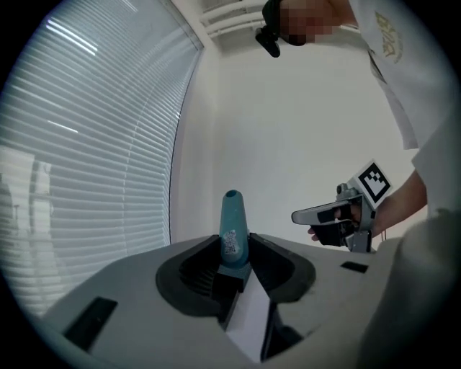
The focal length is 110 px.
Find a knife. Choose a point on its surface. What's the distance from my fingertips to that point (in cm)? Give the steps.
Where the fingertips would meet: at (238, 233), depth ≈ 11.0 cm
Knife: at (233, 230), depth ≈ 10.4 cm
Forward = object depth - fingertip depth = 10.4 - 11.0 = -0.6 cm
Right of the fingertips ≈ -0.6 cm
Down from the fingertips ≈ -0.7 cm
Distance = sqrt(forward^2 + right^2 + down^2) = sqrt((-0.6)^2 + (-0.6)^2 + (-0.7)^2) = 1.1 cm
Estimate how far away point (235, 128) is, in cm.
64.9
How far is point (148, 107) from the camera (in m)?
0.289
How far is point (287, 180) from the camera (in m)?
0.503
